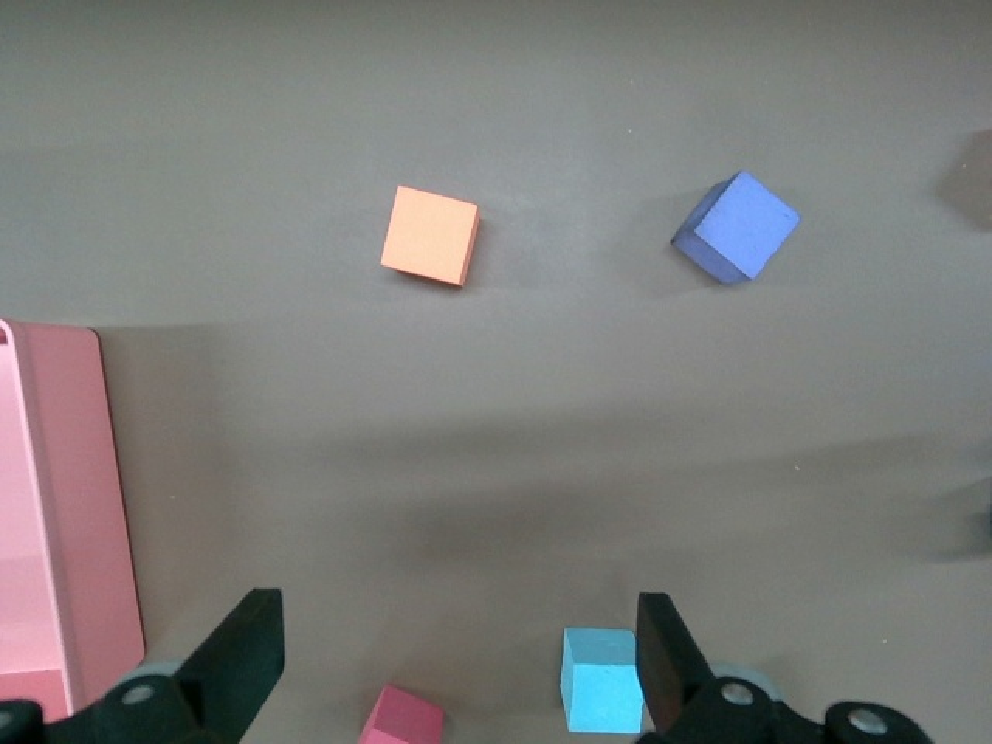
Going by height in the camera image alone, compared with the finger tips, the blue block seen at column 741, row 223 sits higher.
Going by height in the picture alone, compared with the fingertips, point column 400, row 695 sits lower.
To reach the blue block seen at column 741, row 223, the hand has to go right.
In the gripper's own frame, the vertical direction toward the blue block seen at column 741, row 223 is up.
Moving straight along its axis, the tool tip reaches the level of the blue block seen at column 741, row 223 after 28.8 cm.
